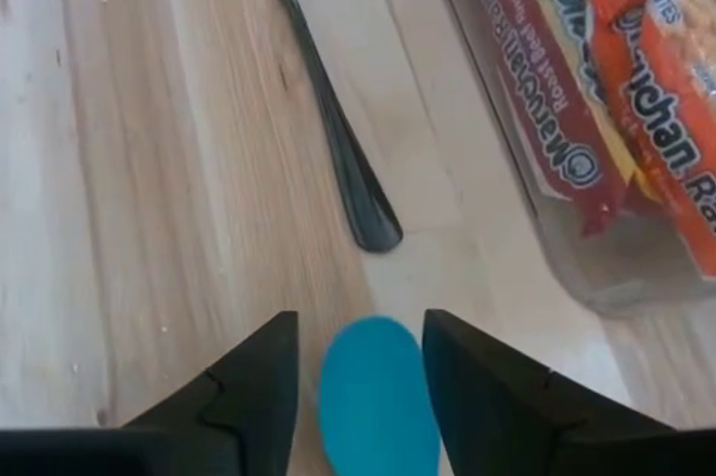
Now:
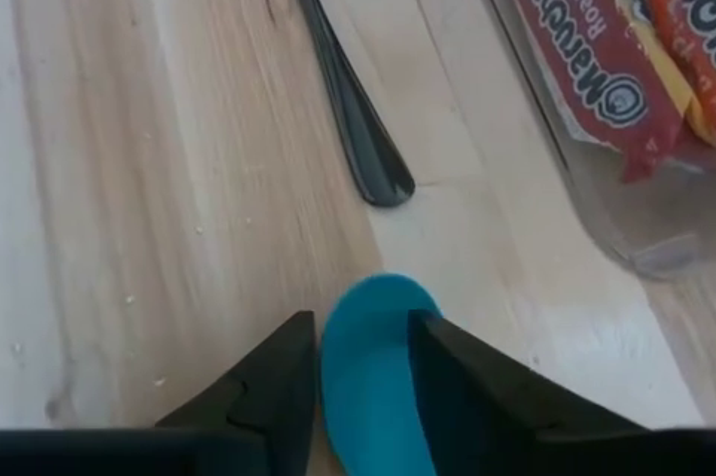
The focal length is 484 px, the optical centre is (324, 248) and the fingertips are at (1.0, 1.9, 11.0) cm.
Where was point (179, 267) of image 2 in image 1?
[204, 302]
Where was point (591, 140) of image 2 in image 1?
[557, 196]
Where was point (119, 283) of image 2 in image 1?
[156, 314]
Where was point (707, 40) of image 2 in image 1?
[647, 123]
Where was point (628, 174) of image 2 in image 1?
[587, 229]
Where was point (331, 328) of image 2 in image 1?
[330, 358]
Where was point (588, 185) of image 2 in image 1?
[556, 234]
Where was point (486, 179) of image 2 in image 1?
[466, 227]
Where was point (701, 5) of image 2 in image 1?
[642, 94]
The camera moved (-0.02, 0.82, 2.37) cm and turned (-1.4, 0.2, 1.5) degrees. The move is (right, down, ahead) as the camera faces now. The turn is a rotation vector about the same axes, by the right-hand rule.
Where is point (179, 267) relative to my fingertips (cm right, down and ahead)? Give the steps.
Match in image 1: (204, 302)
Lens distortion: small
Corrected for the turn = (204, 302) rotated by (1.4, -0.2, -1.5) degrees = (204, 293)
Parallax in y = 293 − 267 = 26 px
Pixels from centre = 293 − 248 = 45 px
Depth = (focal length × move down − pixels from centre × move ahead) ÷ parallax = (484 × 0.82 − 45 × 2.37) ÷ 26 = (396.88 − 106.65) ÷ 26 = 290.23 ÷ 26 = 11.2 cm
Right of the camera = (x − centre x) × depth ÷ focal length = (179 − 324) × 11.2 ÷ 484 = -3.4 cm
Down from the camera = (y − centre y) × depth ÷ focal length = (267 − 248) × 11.2 ÷ 484 = 0.4 cm
From the fingertips = (right, down, depth) − fingertips = (-3.4, 0.4, 11.2) − (1.0, 1.9, 11.0) = (-4.4, -1.5, 0.2) cm
If I closed now, would that point be between the fingertips? maybe
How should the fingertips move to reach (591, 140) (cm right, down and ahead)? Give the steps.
Match in image 1: (557, 196)
Lens distortion: small
Corrected for the turn = (557, 196) rotated by (1.4, -0.2, -1.5) degrees = (554, 178)
Parallax in y = 178 − 140 = 38 px
Pixels from centre = 178 − 248 = -70 px
Depth = (focal length × move down − pixels from centre × move ahead) ÷ parallax = (484 × 0.82 − (-70) × 2.37) ÷ 38 = (396.88 − (-165.9)) ÷ 38 = 562.78 ÷ 38 = 14.8 cm
Right of the camera ≈ 8.3 cm
Down from the camera ≈ -3.4 cm
From the fingertips = (right, down, depth) − fingertips = (8.3, -3.4, 14.8) − (1.0, 1.9, 11.0) = (7.3, -5.3, 3.8) cm
If I closed now, would that point be between the fingertips? no
